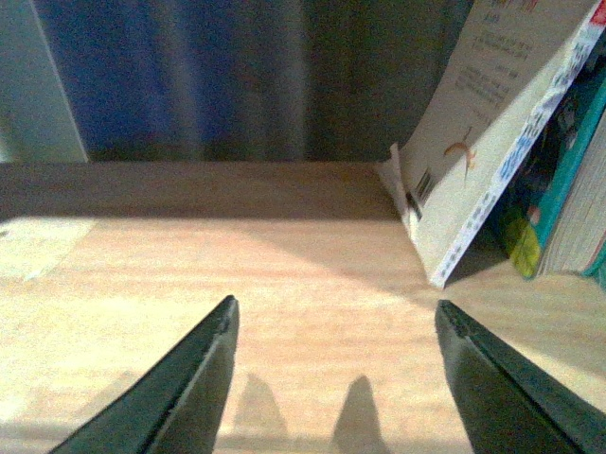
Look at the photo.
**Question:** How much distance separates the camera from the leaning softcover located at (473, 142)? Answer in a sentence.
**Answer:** It's about 21.7 centimetres away.

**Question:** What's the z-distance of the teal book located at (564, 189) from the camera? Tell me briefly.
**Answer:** Approximately 20.0 centimetres.

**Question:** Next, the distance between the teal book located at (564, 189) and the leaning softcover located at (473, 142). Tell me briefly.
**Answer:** 5.3 centimetres or so.

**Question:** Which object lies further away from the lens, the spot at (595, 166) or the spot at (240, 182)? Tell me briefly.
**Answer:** Looks like the spot at (240, 182).

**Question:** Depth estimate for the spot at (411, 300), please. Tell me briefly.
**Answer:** 22.3 centimetres from the camera.

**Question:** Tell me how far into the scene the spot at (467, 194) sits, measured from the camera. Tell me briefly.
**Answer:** Approximately 21.2 centimetres.

